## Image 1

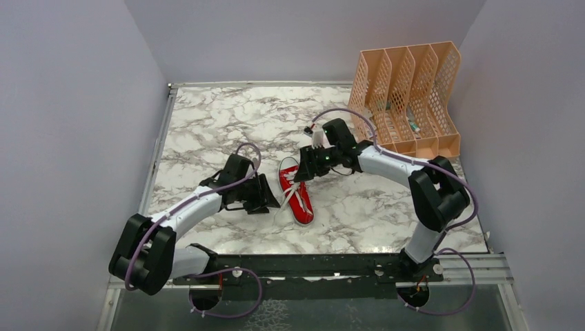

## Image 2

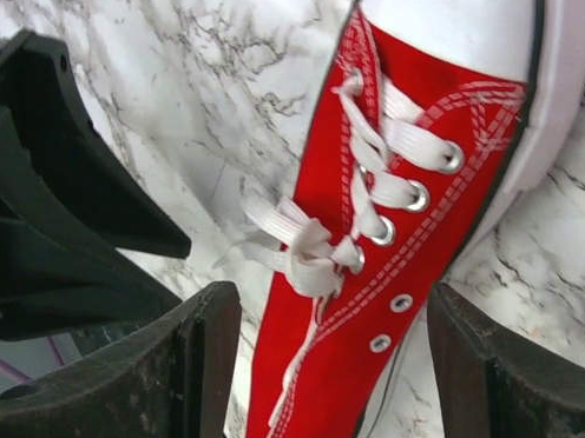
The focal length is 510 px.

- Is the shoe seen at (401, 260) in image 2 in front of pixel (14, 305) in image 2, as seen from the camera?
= Yes.
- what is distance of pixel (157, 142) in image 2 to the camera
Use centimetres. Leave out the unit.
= 34.1
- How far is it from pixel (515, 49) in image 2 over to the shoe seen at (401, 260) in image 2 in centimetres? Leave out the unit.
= 7.1
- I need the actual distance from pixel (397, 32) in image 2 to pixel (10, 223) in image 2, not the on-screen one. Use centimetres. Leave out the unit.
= 15.4
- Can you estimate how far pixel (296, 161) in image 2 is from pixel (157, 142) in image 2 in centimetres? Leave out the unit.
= 12.4
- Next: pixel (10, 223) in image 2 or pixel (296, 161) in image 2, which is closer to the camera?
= pixel (10, 223) in image 2
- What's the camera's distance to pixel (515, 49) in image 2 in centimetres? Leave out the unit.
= 13.2
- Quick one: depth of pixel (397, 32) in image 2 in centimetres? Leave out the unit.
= 15.6
